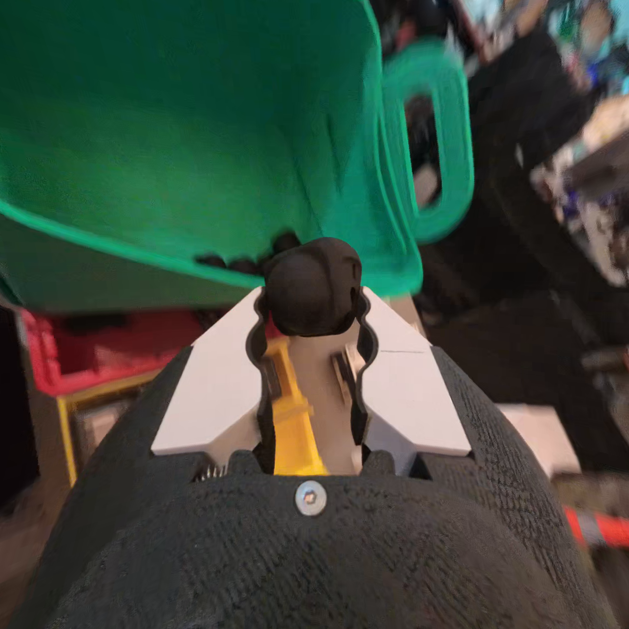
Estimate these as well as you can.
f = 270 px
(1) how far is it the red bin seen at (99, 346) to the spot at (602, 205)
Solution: approximately 117 in
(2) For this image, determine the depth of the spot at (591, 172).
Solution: approximately 52 in
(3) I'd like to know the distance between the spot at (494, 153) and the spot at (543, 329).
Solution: approximately 50 in
